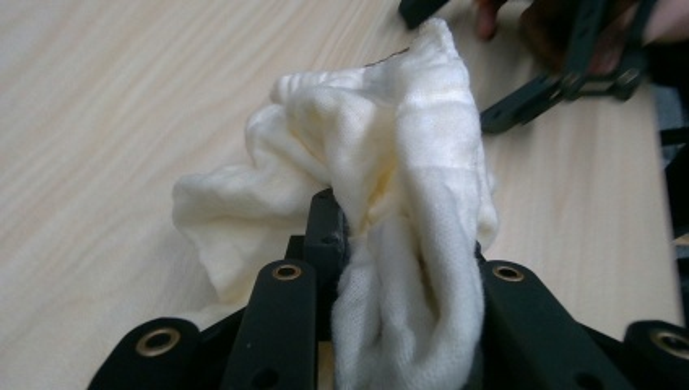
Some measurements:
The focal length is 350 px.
the cloth at 381,179 distance from viewpoint: 9.2 cm
the surface at 36,49 depth estimate: 18.1 cm
the surface at 514,65 camera range: 24.4 cm
Euclidean the cloth at 381,179–the surface at 225,176: 5.2 cm
the surface at 225,176 depth from viewpoint: 11.3 cm
